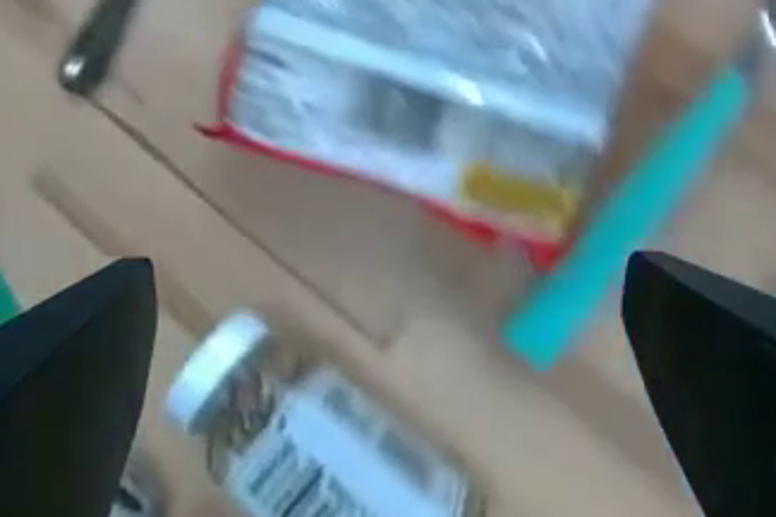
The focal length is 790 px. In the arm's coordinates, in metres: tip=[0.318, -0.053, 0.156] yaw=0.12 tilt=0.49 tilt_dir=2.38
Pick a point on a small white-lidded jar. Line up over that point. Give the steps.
Small white-lidded jar: pixel (326, 446)
Spot straight below the gripper: (511, 234)
Offset right in the image ≈ -0.053 m
Offset up in the image ≈ -0.065 m
Image right, in the arm's axes = (cos(yaw), sin(yaw)) = (cos(0.12), sin(0.12)) = (0.993, 0.120)
Image up, in the arm's axes = (-sin(yaw), cos(yaw)) = (-0.120, 0.993)
Move = offset right × image right + offset up × image up = -0.053 × (0.993, 0.120) + (-0.065) × (-0.120, 0.993) = (-0.045, -0.071) m
Target = tip + move = (0.318, -0.053) + (-0.045, -0.071) = (0.273, -0.124) m
Distance to move = √((-0.045)² + (-0.071)²) = 0.084 m
Lined up already (within 0.02 m)? 0.084 ≥ 0.02, so no
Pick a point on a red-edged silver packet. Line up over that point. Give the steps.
Red-edged silver packet: pixel (446, 51)
Spot straight below the gripper: (511, 234)
Offset right in the image ≈ -0.019 m
Offset up in the image ≈ 0.057 m
Image right, in the arm's axes = (cos(yaw), sin(yaw)) = (cos(0.12), sin(0.12)) = (0.993, 0.120)
Image up, in the arm's axes = (-sin(yaw), cos(yaw)) = (-0.120, 0.993)
Move = offset right × image right + offset up × image up = -0.019 × (0.993, 0.120) + 0.057 × (-0.120, 0.993) = (-0.026, 0.054) m
Target = tip + move = (0.318, -0.053) + (-0.026, 0.054) = (0.292, 0.001) m
Distance to move = √((-0.026)² + 0.054²) = 0.060 m
Lined up already (within 0.02 m)? 0.060 ≥ 0.02, so no
